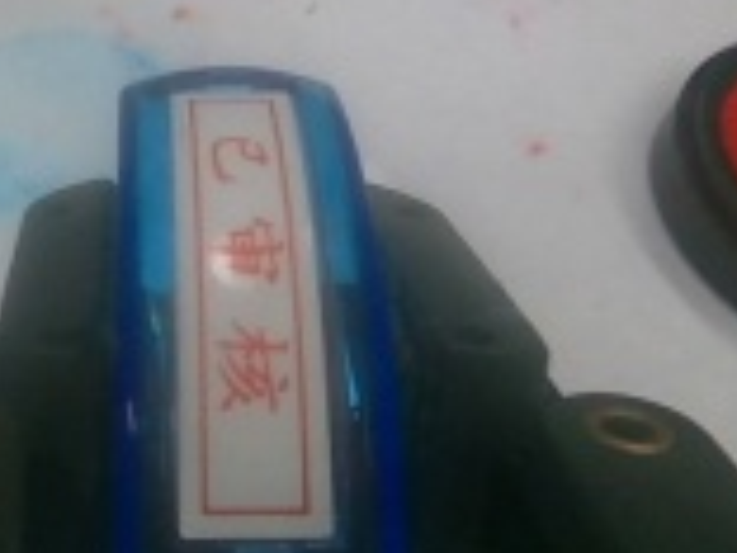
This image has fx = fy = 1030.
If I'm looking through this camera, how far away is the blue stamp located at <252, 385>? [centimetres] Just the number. 8.0
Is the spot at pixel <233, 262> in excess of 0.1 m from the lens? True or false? False.
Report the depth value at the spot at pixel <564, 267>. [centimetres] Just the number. 18.4
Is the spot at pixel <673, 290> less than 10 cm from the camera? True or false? False.
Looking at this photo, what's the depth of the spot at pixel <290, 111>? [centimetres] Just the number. 9.3
